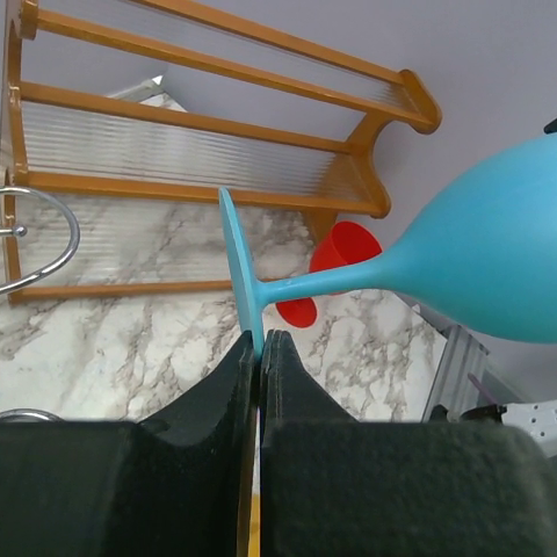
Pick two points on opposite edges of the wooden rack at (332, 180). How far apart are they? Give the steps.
Physical size ~ 48.8 cm
Opposite edges: (4, 76), (375, 140)
Size in the image = sqrt((375 - 4)**2 + (140 - 76)**2) = 376 px
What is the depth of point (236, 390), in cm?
9.4
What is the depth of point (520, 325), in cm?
15.2
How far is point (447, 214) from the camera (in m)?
0.15
